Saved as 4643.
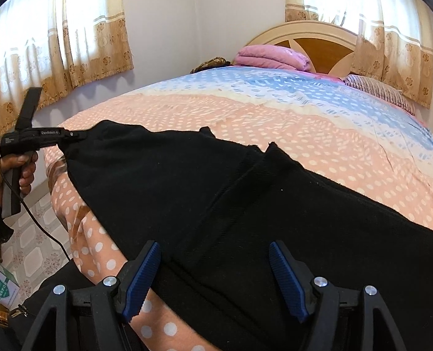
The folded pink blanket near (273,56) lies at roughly 1.207 meters from the camera.
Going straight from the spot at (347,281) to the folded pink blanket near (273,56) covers 1.540 meters.
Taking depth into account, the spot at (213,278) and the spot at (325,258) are 0.073 meters apart.
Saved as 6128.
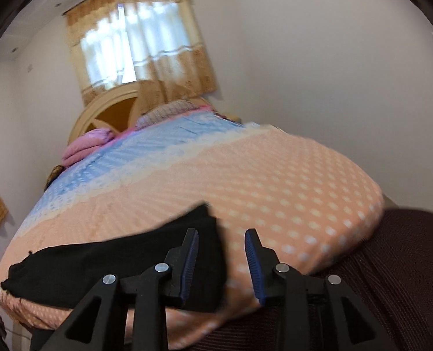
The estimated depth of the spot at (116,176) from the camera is 0.616 meters.
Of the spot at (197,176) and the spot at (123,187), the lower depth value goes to the spot at (197,176).
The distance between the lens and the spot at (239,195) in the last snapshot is 0.245 meters.
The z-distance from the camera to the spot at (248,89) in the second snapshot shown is 1.914 meters.
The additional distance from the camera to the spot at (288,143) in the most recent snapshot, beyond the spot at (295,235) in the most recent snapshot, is 0.193 meters.
